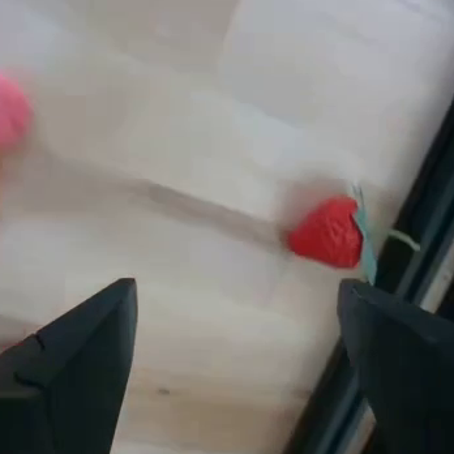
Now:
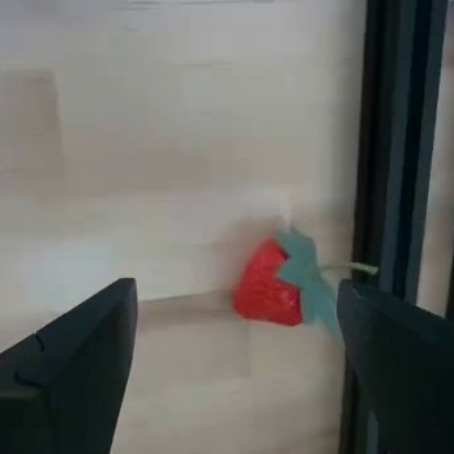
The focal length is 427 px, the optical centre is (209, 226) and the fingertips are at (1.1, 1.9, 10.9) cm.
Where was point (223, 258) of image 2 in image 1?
[291, 198]
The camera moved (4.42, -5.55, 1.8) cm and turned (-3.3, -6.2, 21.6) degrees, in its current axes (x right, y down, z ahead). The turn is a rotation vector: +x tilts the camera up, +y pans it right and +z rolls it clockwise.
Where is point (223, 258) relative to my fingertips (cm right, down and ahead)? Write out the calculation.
Same point in image 1: (291, 198)
Lens distortion: small
With the camera's turn undone = (291, 198) rotated by (3.3, 6.2, -21.6) degrees = (318, 135)
Disparity in y = 135 − 258 = -123 px
Pixels from centre = 135 − 226 = -91 px
Depth = (focal length × move down − pixels from centre × move ahead) / disparity = (427 × (-5.55) − (-91) × 1.8) / (-123) = (-2369.85 − (-163.8)) / (-123) = -2206.05 / (-123) = 17.9 cm
Right of the camera = (x − centre x) × depth / focal length = (223 − 209) × 17.9 / 427 = 0.6 cm
Down from the camera = (y − centre y) × depth / focal length = (258 − 226) × 17.9 / 427 = 1.3 cm
From the fingertips = (right, down, depth) − fingertips = (0.6, 1.3, 17.9) − (1.1, 1.9, 10.9) = (-0.5, -0.6, 7.0) cm
Between the fingers? no
